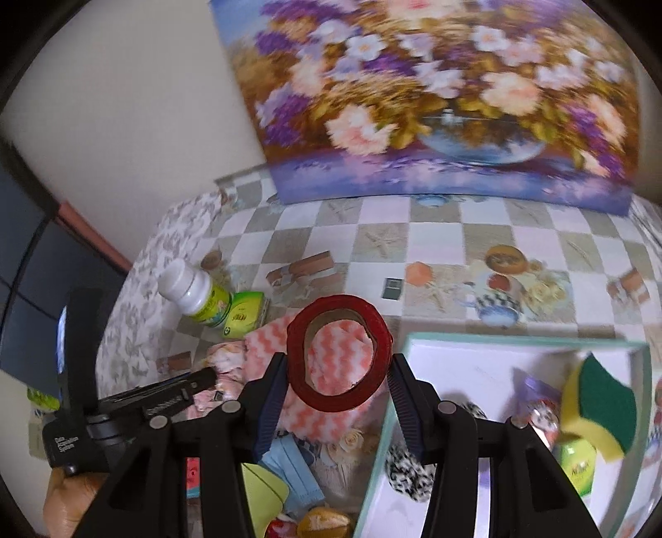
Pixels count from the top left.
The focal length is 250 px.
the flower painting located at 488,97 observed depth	7.5 inches
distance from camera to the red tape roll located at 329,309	5.0 inches
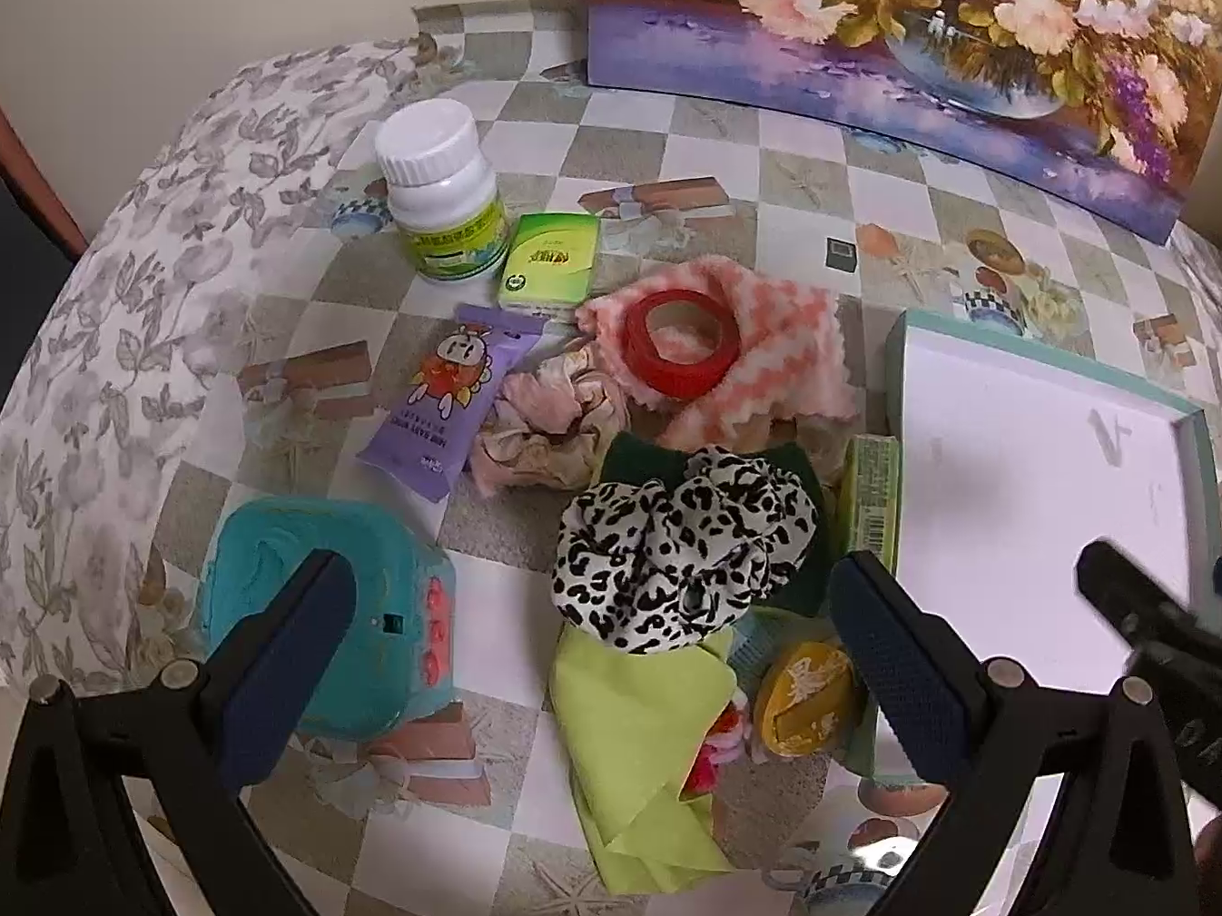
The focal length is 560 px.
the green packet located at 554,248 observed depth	11.8 inches
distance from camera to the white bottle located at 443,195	10.0 inches
